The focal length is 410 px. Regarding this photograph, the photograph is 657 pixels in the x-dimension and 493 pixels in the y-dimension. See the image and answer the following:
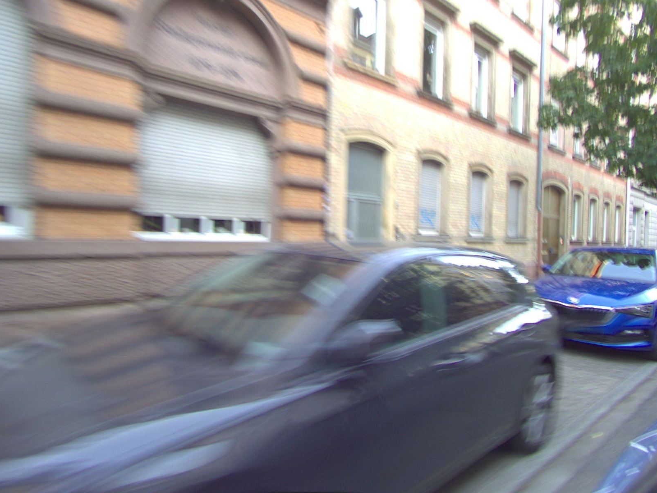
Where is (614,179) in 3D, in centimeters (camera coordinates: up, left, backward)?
(314, -1396, -2037)

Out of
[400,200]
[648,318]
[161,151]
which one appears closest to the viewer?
[648,318]

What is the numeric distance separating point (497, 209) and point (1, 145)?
471 inches

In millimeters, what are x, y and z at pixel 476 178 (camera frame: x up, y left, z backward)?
(1904, -4343, -12102)

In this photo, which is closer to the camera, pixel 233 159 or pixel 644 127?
pixel 233 159

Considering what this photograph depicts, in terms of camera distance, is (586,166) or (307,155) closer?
(307,155)

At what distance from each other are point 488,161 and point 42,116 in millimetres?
10978

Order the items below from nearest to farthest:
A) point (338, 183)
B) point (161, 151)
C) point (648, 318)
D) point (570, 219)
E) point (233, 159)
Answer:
point (648, 318), point (161, 151), point (233, 159), point (338, 183), point (570, 219)

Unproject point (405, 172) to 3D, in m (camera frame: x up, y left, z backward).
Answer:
(1.66, -1.79, -9.55)

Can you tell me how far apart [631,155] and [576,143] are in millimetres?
8342

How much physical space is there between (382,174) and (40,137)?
6.53 metres

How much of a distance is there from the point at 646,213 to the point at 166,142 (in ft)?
89.8

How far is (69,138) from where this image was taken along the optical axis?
4.97 meters

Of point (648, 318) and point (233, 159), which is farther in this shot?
point (233, 159)

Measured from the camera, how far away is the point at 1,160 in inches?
189

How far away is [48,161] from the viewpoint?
4854 mm

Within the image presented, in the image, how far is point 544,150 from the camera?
14.8 metres

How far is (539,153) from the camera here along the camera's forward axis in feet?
47.5

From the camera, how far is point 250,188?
24.0ft

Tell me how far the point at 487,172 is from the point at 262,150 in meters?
7.70

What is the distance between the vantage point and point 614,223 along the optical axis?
2049 centimetres

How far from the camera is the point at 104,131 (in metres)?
5.25

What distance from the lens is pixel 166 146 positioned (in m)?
6.26
